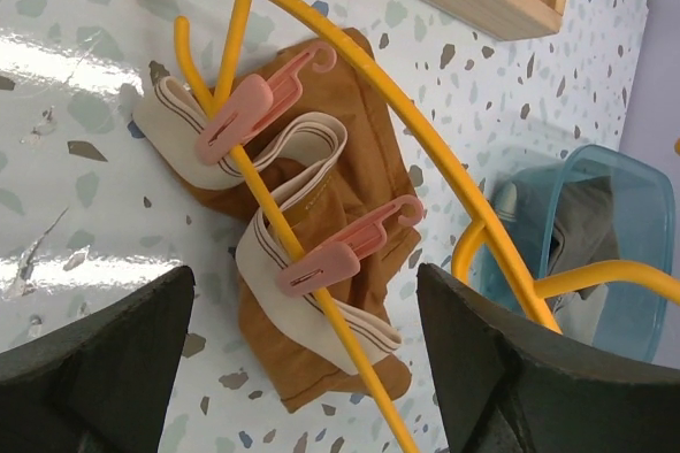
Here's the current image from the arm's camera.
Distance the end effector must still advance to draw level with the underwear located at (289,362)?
1.9 centimeters
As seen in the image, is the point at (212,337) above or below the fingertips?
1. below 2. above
1.
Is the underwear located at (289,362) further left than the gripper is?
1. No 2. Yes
2.
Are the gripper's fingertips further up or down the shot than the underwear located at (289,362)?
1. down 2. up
2.
